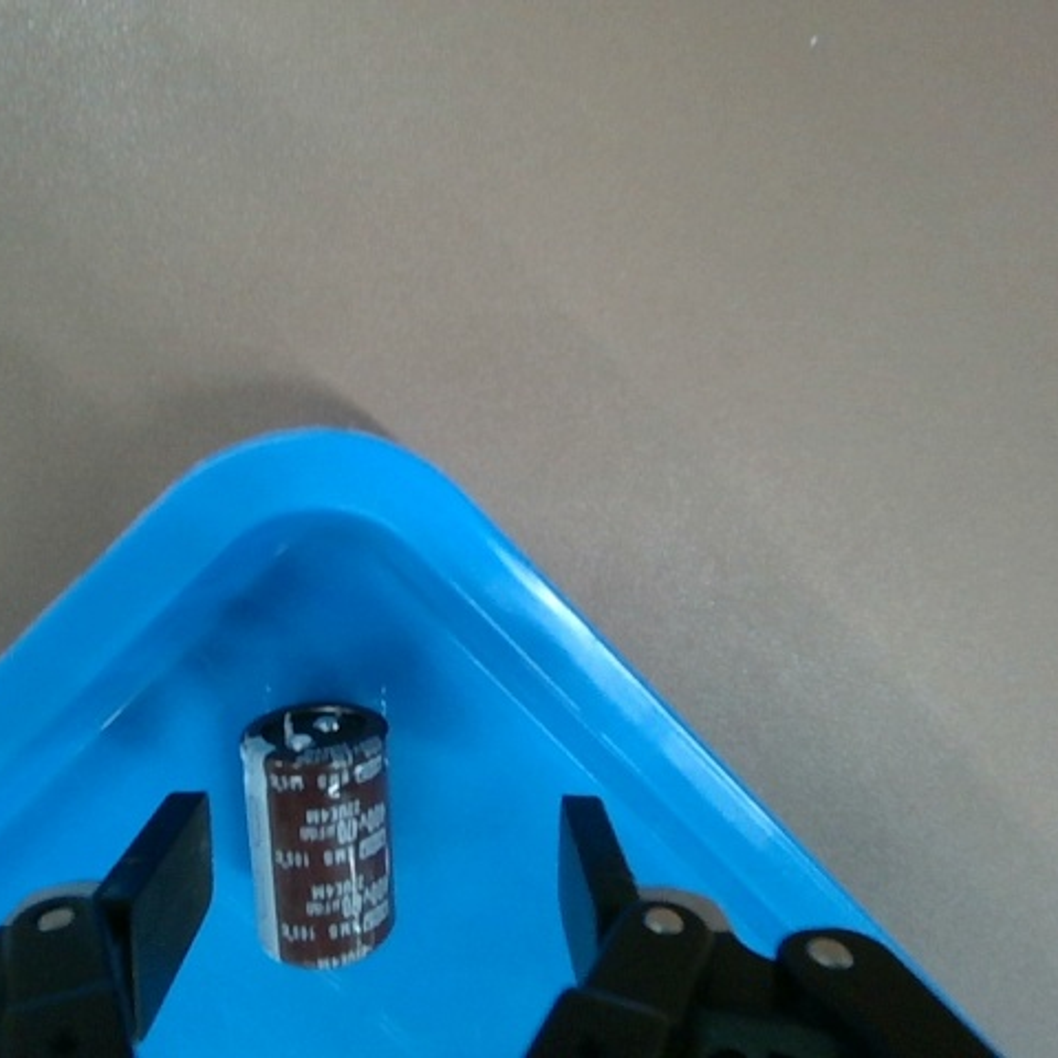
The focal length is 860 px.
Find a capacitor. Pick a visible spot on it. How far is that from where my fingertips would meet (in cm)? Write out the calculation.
Where the fingertips would meet: pixel (383, 861), depth ≈ 16.4 cm
Capacitor: pixel (318, 838), depth ≈ 16.4 cm
Ahead = object depth − fingertip depth = 16.4 − 16.4 = 0.0 cm
Right of the fingertips ≈ -1.2 cm
Down from the fingertips ≈ -0.5 cm
Total distance = √(ahead² + right² + down²) = √(0.0² + (-1.2)² + (-0.5)²) = 1.3 cm
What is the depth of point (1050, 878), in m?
0.21
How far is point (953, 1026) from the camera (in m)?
0.09
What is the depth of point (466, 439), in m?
0.18
